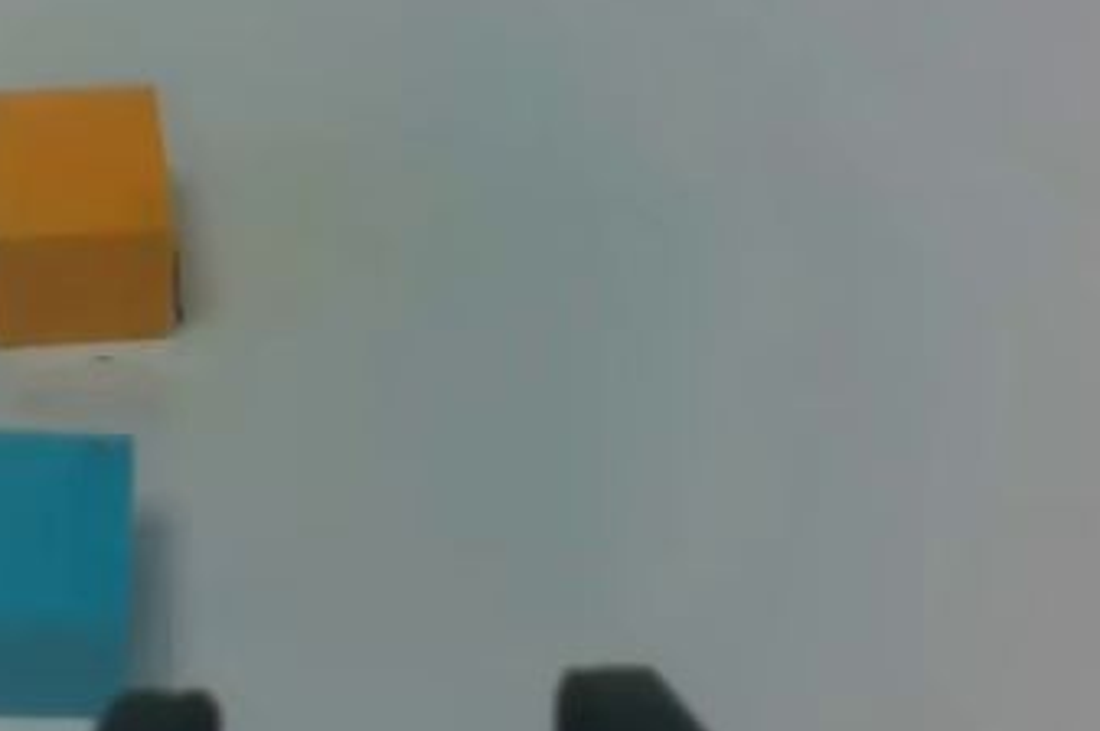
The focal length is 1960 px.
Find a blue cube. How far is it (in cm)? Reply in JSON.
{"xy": [24, 566], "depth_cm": 35.8}
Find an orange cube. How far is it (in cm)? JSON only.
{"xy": [70, 213], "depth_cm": 40.4}
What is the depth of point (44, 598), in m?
0.354
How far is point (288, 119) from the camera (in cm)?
48.0
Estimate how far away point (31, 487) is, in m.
0.368
